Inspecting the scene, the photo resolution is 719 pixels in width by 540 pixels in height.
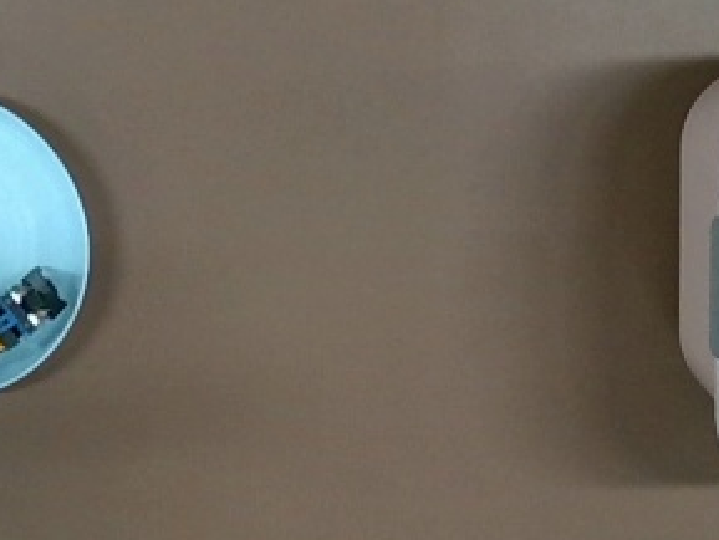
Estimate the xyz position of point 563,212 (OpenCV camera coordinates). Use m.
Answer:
(0.119, -0.034, 0.572)

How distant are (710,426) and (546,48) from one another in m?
0.251

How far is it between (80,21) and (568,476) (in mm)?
400

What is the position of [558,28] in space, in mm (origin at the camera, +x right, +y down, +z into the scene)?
(113, -138, 551)

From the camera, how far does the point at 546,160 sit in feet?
1.856

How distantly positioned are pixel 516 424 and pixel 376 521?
0.106 meters

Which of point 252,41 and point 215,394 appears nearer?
point 252,41

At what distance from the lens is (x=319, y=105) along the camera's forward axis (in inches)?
21.89

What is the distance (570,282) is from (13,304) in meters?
0.324

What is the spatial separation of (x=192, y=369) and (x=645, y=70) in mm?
319

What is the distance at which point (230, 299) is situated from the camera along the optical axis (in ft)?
1.894

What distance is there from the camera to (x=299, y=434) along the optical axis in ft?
1.951

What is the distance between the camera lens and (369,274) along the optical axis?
576mm

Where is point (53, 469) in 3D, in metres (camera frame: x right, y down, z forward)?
(-0.191, 0.124, 0.596)

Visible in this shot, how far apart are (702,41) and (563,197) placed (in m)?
0.118

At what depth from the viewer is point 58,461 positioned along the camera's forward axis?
1.951 ft

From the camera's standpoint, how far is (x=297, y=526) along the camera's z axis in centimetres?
60.7

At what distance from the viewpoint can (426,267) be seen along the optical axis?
57.6 centimetres

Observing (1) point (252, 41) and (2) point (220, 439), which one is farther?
(2) point (220, 439)

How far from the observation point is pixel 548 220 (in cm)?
57.3
